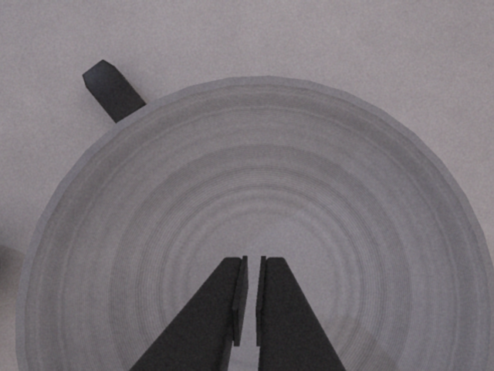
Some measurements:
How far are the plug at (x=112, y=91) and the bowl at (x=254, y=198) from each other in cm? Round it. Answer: Close to 8 cm.
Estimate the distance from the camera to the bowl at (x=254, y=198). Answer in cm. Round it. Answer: I'd estimate 17 cm.
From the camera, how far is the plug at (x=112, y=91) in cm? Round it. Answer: Maybe 17 cm.
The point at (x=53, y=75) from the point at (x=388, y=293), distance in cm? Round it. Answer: Looks like 18 cm.
